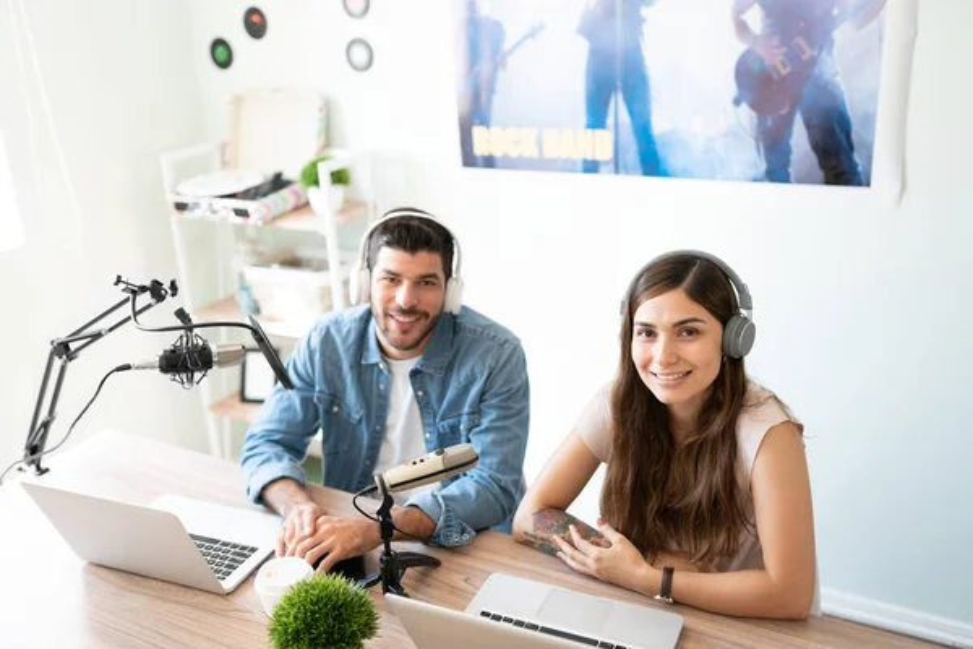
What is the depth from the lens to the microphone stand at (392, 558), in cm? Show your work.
Edge pixels: (382, 478), (360, 587)
Real size parallel to the image plane ~ 17.9 cm
Size in pixels = sqrt((382 - 360)**2 + (587 - 478)**2) = 111 px
Focal length ~ 950 px
Distance from the camera = focal length * real size / size in pixels = 950 * 17.9 / 111 = 153.2 cm
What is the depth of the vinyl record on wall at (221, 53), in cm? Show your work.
Edge pixels: (221, 37), (221, 69)
Real size parallel to the image plane ~ 10.6 cm
Size in pixels = 69 - 37 = 32 px
Distance from the camera = focal length * real size / size in pixels = 950 * 10.6 / 32 = 314.7 cm
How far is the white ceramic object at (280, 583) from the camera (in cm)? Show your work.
Edge pixels: (262, 608), (308, 563)
Real size parallel to the image plane ~ 10.0 cm
Size in pixels = sqrt((308 - 262)**2 + (608 - 563)**2) = 64 px
Distance from the camera = focal length * real size / size in pixels = 950 * 10.0 / 64 = 148.4 cm
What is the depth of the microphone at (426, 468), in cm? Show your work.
Edge pixels: (377, 489), (477, 451)
Real size parallel to the image plane ~ 16.0 cm
Size in pixels = sqrt((477 - 377)**2 + (489 - 451)**2) = 107 px
Distance from the camera = focal length * real size / size in pixels = 950 * 16.0 / 107 = 142.1 cm
